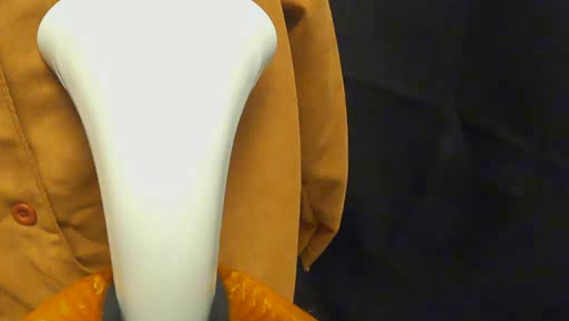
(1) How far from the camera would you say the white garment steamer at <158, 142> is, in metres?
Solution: The depth is 0.111 m.
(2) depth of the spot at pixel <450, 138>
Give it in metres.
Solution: Estimated at 0.526 m.
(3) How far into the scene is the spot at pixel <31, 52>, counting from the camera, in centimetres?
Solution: About 13.0 cm from the camera.
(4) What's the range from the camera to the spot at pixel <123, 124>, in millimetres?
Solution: That's 107 mm.
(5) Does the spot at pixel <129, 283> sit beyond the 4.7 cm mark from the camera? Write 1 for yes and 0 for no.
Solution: 1
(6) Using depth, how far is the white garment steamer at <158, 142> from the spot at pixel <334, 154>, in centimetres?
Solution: That's roughly 18.7 cm.
